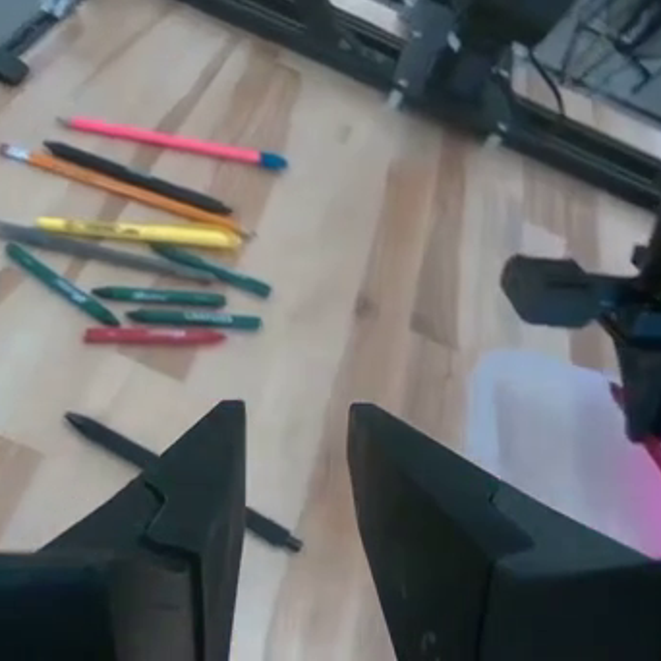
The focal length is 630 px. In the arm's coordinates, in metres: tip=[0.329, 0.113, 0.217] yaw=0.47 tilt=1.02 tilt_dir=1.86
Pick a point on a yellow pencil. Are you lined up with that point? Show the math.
Yellow pencil: pixel (205, 236)
Spot straight below the gripper: (120, 643)
Offset right in the image ≈ 0.028 m
Offset up in the image ≈ 0.255 m
Image right, in the arm's axes = (cos(yaw), sin(yaw)) = (cos(0.47), sin(0.47)) = (0.892, 0.453)
Image up, in the arm's axes = (-sin(yaw), cos(yaw)) = (-0.453, 0.892)
Move = offset right × image right + offset up × image up = 0.028 × (0.892, 0.453) + 0.255 × (-0.453, 0.892) = (-0.091, 0.240) m
New position = tip + move = (0.329, 0.113) + (-0.091, 0.240) = (0.238, 0.353) m
Distance to move = √((-0.091)² + 0.240²) = 0.257 m
Lined up (within 0.02 m)? 0.257 ≥ 0.02, so no
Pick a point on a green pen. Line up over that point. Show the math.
Green pen: pixel (16, 254)
Spot straight below the gripper: (120, 643)
Offset right in the image ≈ -0.091 m
Offset up in the image ≈ 0.216 m
Image right, in the arm's axes = (cos(yaw), sin(yaw)) = (cos(0.47), sin(0.47)) = (0.892, 0.453)
Image up, in the arm's axes = (-sin(yaw), cos(yaw)) = (-0.453, 0.892)
Move = offset right × image right + offset up × image up = -0.091 × (0.892, 0.453) + 0.216 × (-0.453, 0.892) = (-0.179, 0.151) m
New position = tip + move = (0.329, 0.113) + (-0.179, 0.151) = (0.150, 0.264) m
Distance to move = √((-0.179)² + 0.151²) = 0.234 m
Lined up to begin with (within 0.02 m)? 0.234 ≥ 0.02, so no
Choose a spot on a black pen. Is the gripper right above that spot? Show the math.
Black pen: pixel (68, 151)
Spot straight below the gripper: (120, 643)
Offset right in the image ≈ -0.076 m
Offset up in the image ≈ 0.317 m
Image right, in the arm's axes = (cos(yaw), sin(yaw)) = (cos(0.47), sin(0.47)) = (0.892, 0.453)
Image up, in the arm's axes = (-sin(yaw), cos(yaw)) = (-0.453, 0.892)
Move = offset right × image right + offset up × image up = -0.076 × (0.892, 0.453) + 0.317 × (-0.453, 0.892) = (-0.211, 0.248) m
New position = tip + move = (0.329, 0.113) + (-0.211, 0.248) = (0.118, 0.361) m
Distance to move = √((-0.211)² + 0.248²) = 0.326 m
Lined up (within 0.02 m)? 0.326 ≥ 0.02, so no
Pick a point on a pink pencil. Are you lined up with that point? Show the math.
Pink pencil: pixel (192, 145)
Spot straight below the gripper: (120, 643)
Offset right in the image ≈ 0.014 m
Offset up in the image ≈ 0.355 m
Image right, in the arm's axes = (cos(yaw), sin(yaw)) = (cos(0.47), sin(0.47)) = (0.892, 0.453)
Image up, in the arm's axes = (-sin(yaw), cos(yaw)) = (-0.453, 0.892)
Move = offset right × image right + offset up × image up = 0.014 × (0.892, 0.453) + 0.355 × (-0.453, 0.892) = (-0.148, 0.323) m
New position = tip + move = (0.329, 0.113) + (-0.148, 0.323) = (0.181, 0.436) m
Distance to move = √((-0.148)² + 0.323²) = 0.355 m
Lined up (within 0.02 m)? 0.355 ≥ 0.02, so no
